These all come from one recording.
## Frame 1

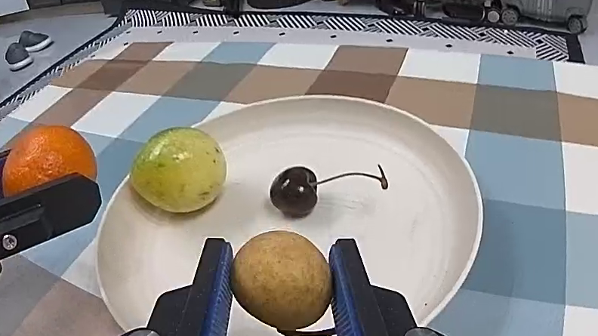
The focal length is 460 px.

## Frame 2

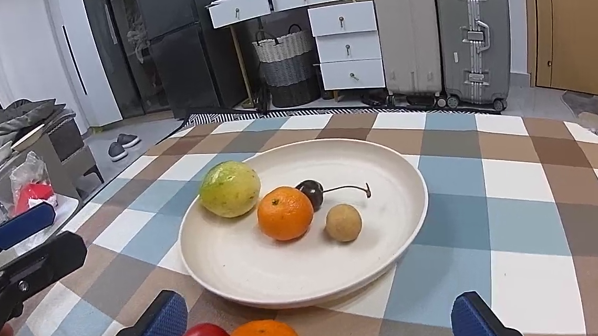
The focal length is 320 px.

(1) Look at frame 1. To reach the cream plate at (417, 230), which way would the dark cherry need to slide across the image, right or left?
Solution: right
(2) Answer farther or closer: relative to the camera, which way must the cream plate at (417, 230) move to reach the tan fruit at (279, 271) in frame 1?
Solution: closer
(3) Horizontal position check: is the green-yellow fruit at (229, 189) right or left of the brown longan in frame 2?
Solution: left
